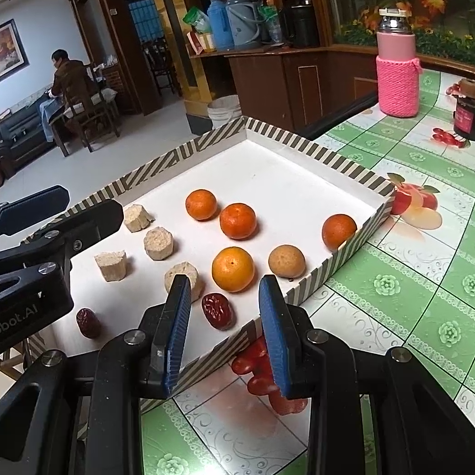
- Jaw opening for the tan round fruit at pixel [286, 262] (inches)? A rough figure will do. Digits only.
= 1
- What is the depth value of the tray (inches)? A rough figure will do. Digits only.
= 12
